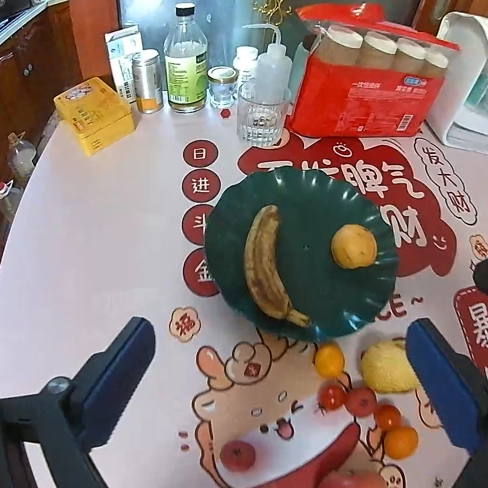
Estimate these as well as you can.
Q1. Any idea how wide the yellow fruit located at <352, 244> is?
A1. 2.1 inches.

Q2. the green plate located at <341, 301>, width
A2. 9.4 inches.

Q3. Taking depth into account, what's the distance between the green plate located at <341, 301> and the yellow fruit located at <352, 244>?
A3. 2.7 inches.

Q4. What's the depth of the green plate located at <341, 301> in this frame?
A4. 13.8 inches.

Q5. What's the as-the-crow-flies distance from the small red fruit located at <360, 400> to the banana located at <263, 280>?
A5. 6.4 inches.

